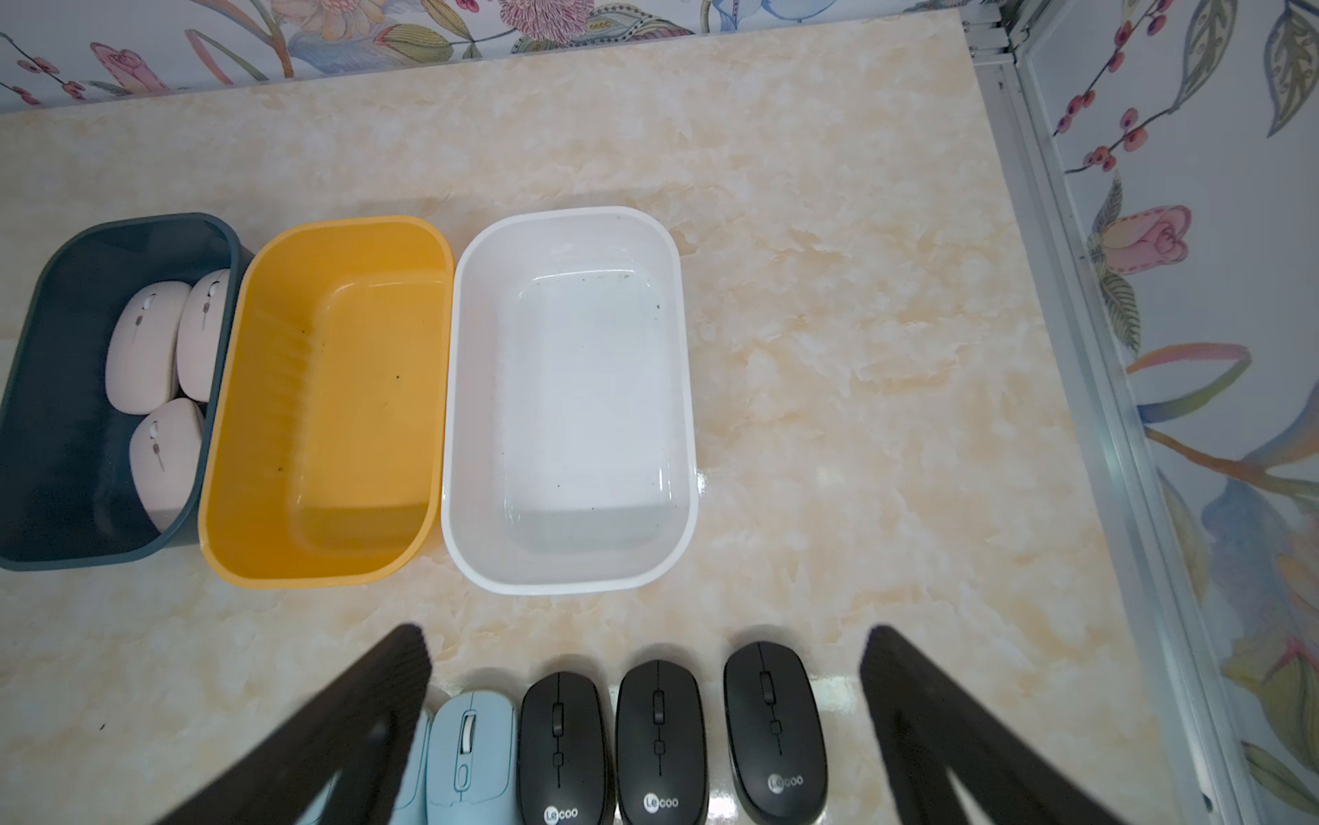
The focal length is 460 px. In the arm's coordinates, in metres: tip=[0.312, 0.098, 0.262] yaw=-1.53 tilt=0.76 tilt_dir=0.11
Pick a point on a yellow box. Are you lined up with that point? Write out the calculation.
Yellow box: at (327, 445)
Where the gripper would land if it went straight down: (670, 579)
Offset right in the picture ≈ -0.276 m
Offset up in the picture ≈ 0.092 m
Picture right, in the arm's axes = (cos(yaw), sin(yaw)) = (cos(-1.53), sin(-1.53)) = (0.041, -0.999)
Picture up, in the arm's axes = (-sin(yaw), cos(yaw)) = (0.999, 0.041)
Move = offset right * picture right + offset up * picture up = -0.276 * (0.041, -0.999) + 0.092 * (0.999, 0.041) = (0.081, 0.279) m
Target = tip + move = (0.312, 0.098) + (0.081, 0.279) = (0.393, 0.377) m
Distance to move = sqrt(0.081^2 + 0.279^2) = 0.291 m
Lined up (within 0.02 m)? 0.291 >= 0.02, so no
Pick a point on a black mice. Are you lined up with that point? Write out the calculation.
Black mice: at (661, 720)
Where the gripper would land if it went straight down: (670, 579)
Offset right in the picture ≈ -0.005 m
Offset up in the picture ≈ -0.077 m
Picture right, in the arm's axes = (cos(yaw), sin(yaw)) = (cos(-1.53), sin(-1.53)) = (0.041, -0.999)
Picture up, in the arm's axes = (-sin(yaw), cos(yaw)) = (0.999, 0.041)
Move = offset right * picture right + offset up * picture up = -0.005 * (0.041, -0.999) + (-0.077) * (0.999, 0.041) = (-0.077, 0.002) m
Target = tip + move = (0.312, 0.098) + (-0.077, 0.002) = (0.235, 0.100) m
Distance to move = sqrt((-0.077)^2 + 0.002^2) = 0.077 m
Lined up (within 0.02 m)? 0.077 >= 0.02, so no
